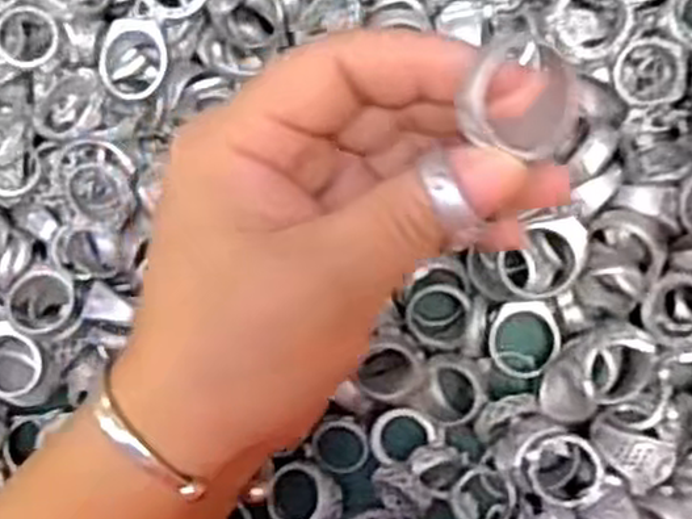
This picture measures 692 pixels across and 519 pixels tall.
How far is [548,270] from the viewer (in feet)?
1.10

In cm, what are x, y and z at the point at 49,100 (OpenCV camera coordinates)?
(-10.1, -5.4, 33.3)

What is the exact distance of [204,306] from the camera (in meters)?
0.22

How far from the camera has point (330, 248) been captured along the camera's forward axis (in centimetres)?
22.2

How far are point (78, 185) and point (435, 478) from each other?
0.16 m

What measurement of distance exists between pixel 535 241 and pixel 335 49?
136 mm

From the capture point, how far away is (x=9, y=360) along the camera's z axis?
0.35 metres

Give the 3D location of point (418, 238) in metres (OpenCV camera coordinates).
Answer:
(0.016, -0.005, 0.227)

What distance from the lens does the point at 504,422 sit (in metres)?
0.33

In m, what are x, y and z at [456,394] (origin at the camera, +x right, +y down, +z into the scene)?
(0.039, 0.049, 0.355)

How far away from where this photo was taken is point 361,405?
34.0 cm

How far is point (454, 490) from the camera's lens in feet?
1.13

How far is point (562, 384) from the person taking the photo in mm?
338

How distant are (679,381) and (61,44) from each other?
0.773ft

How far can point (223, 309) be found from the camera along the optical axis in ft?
0.73
